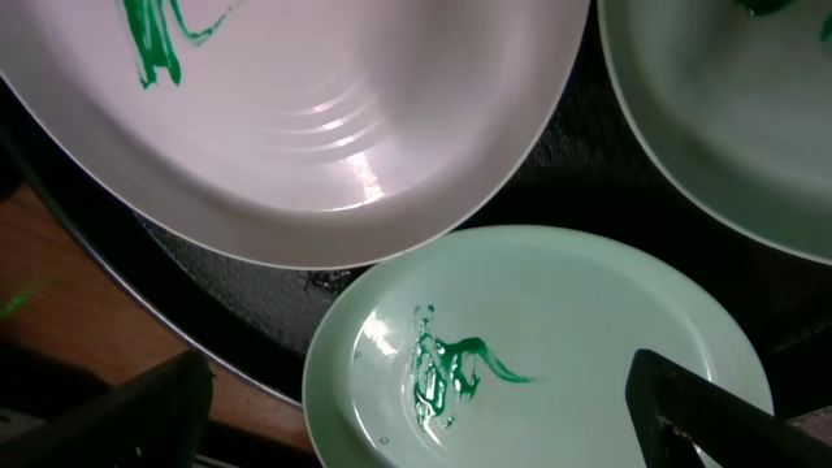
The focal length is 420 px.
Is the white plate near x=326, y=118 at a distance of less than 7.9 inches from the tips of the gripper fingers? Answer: Yep
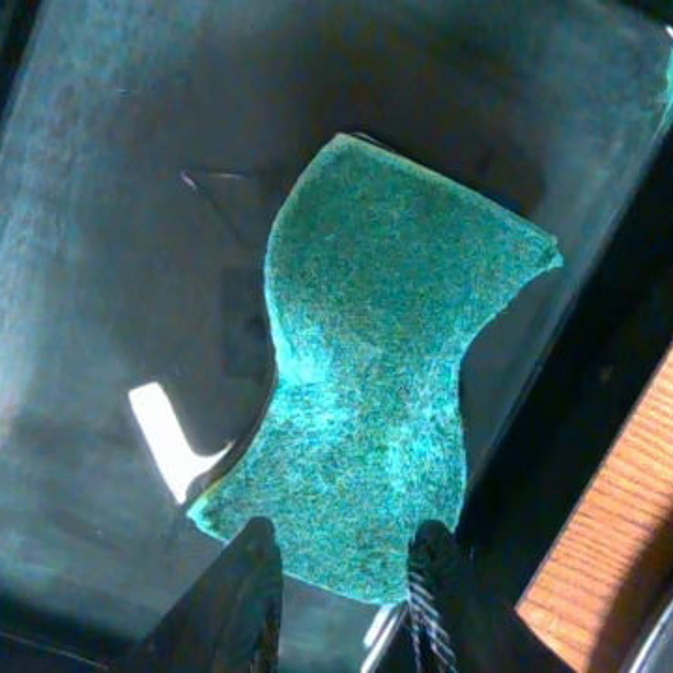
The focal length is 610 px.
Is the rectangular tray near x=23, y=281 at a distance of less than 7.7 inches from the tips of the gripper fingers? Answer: Yep
